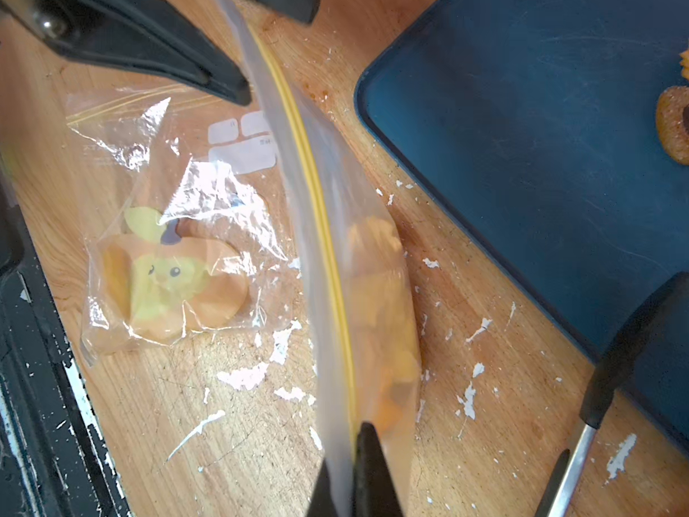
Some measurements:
I want to know how far pixel x=528, y=485 is from the camera. The camera is 23.8 centimetres from pixel x=528, y=485.
Find the depth of pixel x=503, y=512. 23.9 centimetres or so.
Less than 10 centimetres between the lens and pixel x=579, y=41? Return a boolean. false
What's the z-distance of pixel x=177, y=147 from the camera? The depth is 32.8 centimetres.
